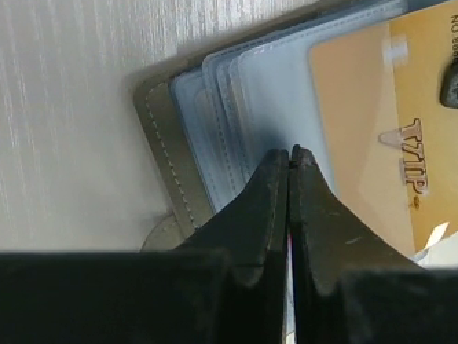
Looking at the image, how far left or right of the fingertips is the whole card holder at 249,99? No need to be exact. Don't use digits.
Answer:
left by one centimetre
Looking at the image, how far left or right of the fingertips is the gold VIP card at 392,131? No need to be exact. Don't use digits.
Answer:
right by three centimetres
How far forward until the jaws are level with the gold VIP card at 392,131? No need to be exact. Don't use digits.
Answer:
two centimetres
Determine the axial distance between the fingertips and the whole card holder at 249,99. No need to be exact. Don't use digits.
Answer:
one centimetre
